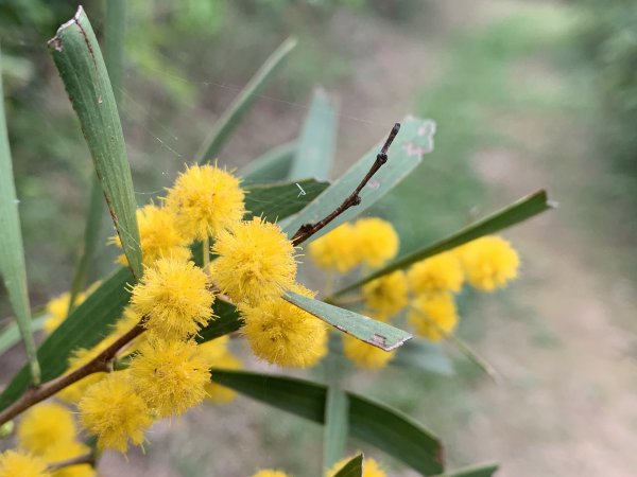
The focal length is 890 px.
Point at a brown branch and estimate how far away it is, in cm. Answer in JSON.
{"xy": [351, 197], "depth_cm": 10.7}
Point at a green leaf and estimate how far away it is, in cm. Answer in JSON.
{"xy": [98, 124], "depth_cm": 10.3}
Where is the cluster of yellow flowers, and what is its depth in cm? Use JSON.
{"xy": [413, 282], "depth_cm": 16.8}
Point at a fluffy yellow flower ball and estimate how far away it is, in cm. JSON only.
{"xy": [254, 262], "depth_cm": 10.4}
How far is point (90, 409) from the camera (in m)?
0.113
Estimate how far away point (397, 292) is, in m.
0.166
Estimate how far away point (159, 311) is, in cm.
10.4
